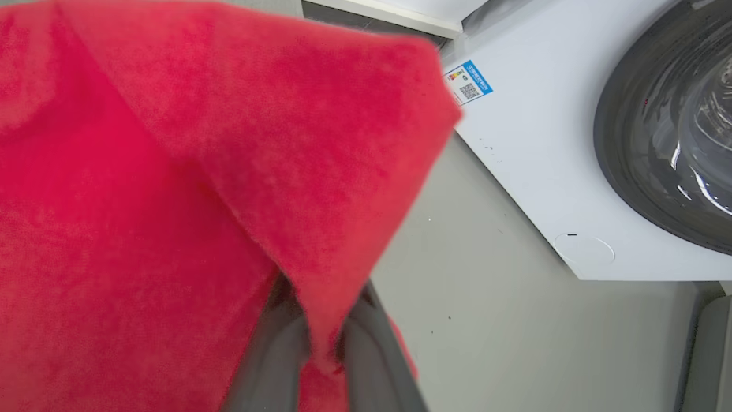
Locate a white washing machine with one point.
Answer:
[525, 143]

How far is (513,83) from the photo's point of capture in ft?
1.898

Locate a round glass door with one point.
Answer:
(722,119)

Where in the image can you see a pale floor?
(525, 387)

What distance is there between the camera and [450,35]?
0.730 m

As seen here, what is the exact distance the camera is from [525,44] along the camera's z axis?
547 mm

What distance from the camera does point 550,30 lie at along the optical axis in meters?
0.524

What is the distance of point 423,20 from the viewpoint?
70.8cm
